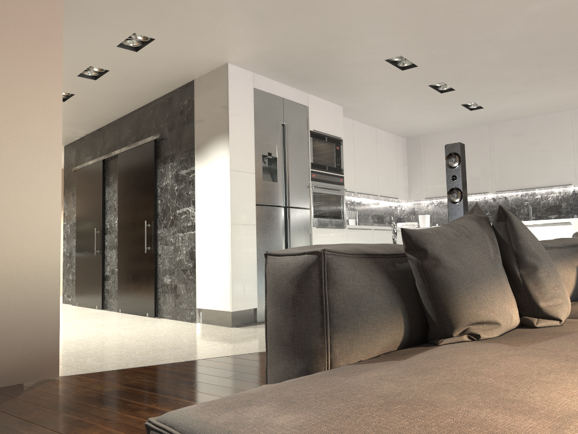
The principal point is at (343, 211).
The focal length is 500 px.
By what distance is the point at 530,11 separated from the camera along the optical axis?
12.8 feet

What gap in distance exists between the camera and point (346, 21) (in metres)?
3.97

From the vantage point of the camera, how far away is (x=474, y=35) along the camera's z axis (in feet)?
14.1

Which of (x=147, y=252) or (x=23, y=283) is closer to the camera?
(x=23, y=283)

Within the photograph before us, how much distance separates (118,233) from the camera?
20.6ft

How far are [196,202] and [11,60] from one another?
2.38 m

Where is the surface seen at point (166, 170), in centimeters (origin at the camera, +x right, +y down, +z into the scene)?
(-196, -46, 552)

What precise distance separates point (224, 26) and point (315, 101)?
1.96m

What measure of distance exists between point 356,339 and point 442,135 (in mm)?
6920

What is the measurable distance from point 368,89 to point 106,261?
4.13 meters

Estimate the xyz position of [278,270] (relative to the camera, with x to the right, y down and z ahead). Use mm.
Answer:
(-181, 163, 1377)

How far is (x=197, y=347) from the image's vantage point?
367 cm

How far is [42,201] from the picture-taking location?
2.89 m

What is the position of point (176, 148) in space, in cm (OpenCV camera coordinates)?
(-181, -68, 538)

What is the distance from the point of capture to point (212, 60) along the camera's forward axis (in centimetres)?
467

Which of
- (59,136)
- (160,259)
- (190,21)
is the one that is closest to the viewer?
(59,136)

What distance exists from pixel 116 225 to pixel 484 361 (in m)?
6.27

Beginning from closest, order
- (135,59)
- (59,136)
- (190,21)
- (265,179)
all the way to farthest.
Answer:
(59,136)
(190,21)
(135,59)
(265,179)

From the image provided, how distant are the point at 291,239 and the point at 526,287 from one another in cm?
394

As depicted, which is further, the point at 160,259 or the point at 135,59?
the point at 160,259

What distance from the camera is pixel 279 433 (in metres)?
0.74

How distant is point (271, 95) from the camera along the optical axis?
5.21 metres

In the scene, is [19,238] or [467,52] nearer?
[19,238]
